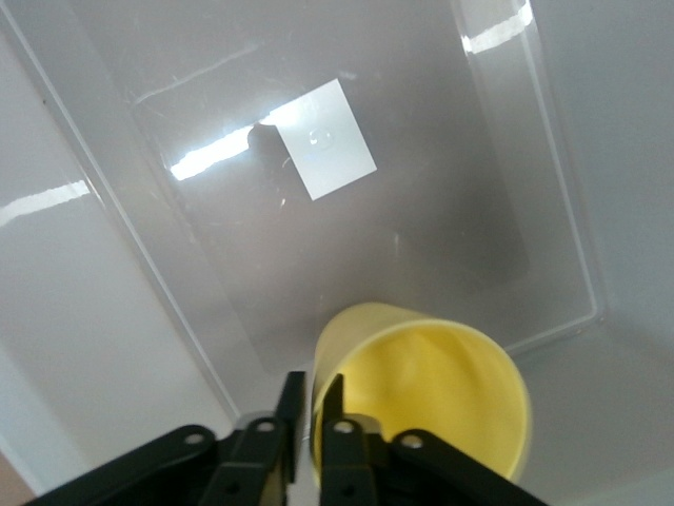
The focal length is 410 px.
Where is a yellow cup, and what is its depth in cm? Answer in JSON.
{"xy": [427, 385], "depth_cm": 20.2}
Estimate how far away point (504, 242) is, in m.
0.211
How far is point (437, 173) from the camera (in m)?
0.200
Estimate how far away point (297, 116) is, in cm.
19.1
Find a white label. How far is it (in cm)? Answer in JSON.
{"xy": [328, 140], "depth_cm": 19.4}
